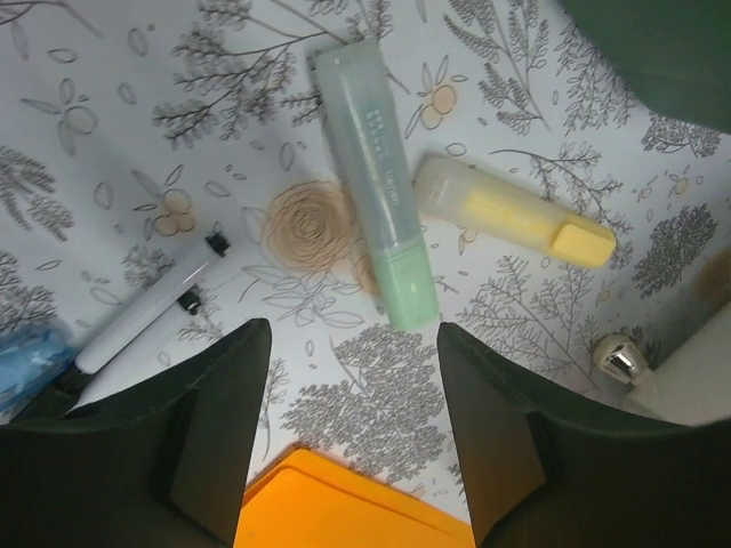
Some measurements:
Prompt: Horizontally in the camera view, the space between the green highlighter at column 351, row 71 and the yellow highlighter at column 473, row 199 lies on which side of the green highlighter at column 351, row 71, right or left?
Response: Right.

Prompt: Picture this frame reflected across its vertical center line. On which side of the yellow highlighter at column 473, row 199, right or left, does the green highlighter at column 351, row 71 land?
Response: Right.

